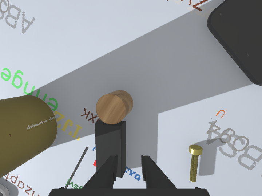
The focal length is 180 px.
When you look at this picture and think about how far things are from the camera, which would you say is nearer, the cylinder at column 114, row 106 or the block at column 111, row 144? the cylinder
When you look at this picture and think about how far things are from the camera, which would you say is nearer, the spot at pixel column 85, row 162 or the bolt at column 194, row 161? the bolt at column 194, row 161
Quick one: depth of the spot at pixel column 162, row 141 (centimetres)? 17.4 cm.
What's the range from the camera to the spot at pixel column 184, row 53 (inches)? About 6.1 in from the camera.
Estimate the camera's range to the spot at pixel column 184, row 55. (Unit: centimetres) Its depth is about 15.6 cm.
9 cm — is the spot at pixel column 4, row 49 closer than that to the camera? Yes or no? No.
